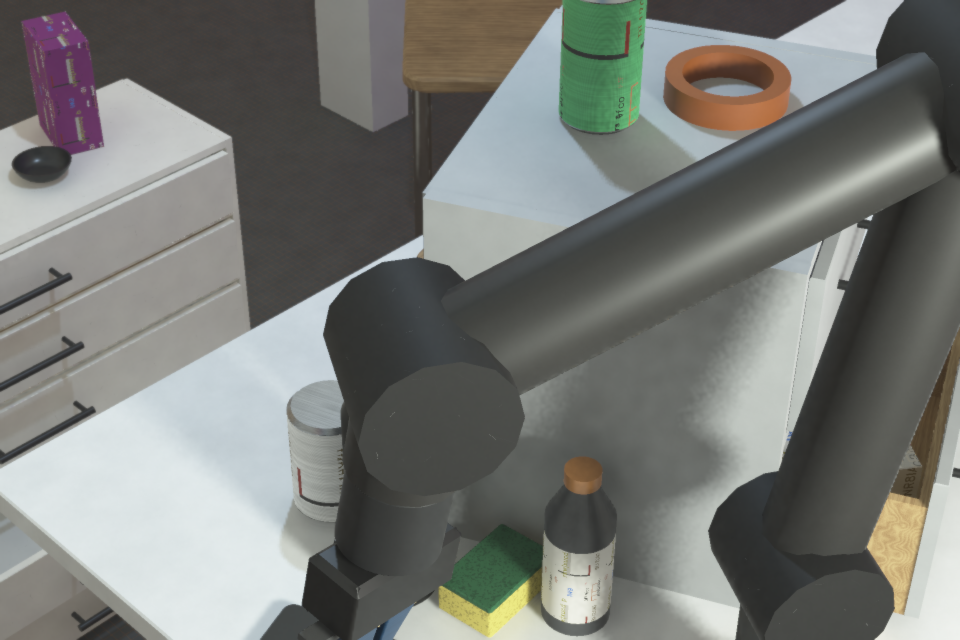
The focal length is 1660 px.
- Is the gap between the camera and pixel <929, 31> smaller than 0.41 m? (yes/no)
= No
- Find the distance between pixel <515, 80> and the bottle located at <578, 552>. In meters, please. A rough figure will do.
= 0.4
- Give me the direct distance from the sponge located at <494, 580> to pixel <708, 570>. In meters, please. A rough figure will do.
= 0.2
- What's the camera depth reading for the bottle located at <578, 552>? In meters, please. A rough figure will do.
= 1.3
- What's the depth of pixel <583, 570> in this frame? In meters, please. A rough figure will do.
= 1.3
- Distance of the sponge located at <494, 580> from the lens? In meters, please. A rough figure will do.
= 1.4
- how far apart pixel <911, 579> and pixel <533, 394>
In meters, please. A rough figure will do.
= 0.3
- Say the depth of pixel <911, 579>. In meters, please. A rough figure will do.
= 1.3
